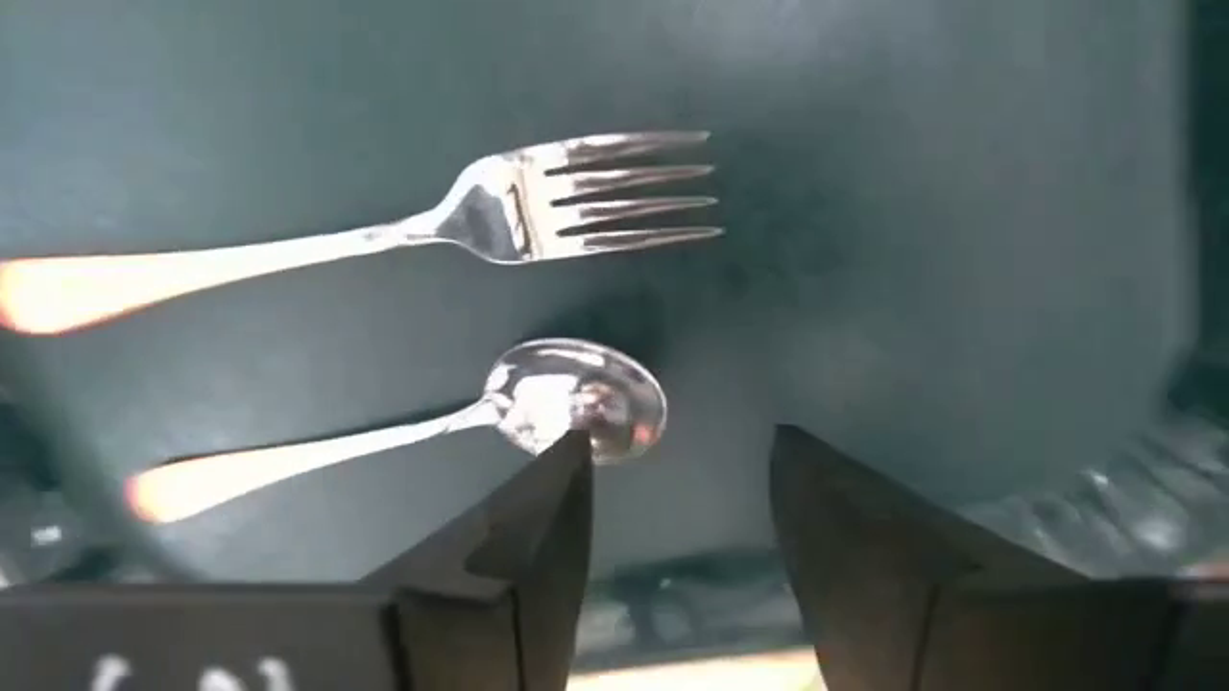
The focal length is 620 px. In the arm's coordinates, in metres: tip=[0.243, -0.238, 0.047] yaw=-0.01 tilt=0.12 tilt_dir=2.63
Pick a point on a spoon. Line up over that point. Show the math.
Spoon: pixel (565, 384)
Where the gripper would land: (680, 363)
Error right in the image ~ -0.027 m
Error up in the image ~ -0.002 m
Image right, in the arm's axes = (cos(yaw), sin(yaw)) = (cos(-0.01), sin(-0.01)) = (1.000, -0.010)
Image up, in the arm's axes = (-sin(yaw), cos(yaw)) = (0.010, 1.000)
Move = error right * image right + error up * image up = -0.027 * (1.000, -0.010) + (-0.002) * (0.010, 1.000) = (-0.027, -0.002) m
New position = tip + move = (0.243, -0.238) + (-0.027, -0.002) = (0.216, -0.240) m
Distance to move = sqrt((-0.027)**2 + (-0.002)**2) = 0.027 m
Lined up before the move (within 0.02 m)? 0.027 >= 0.02, so no
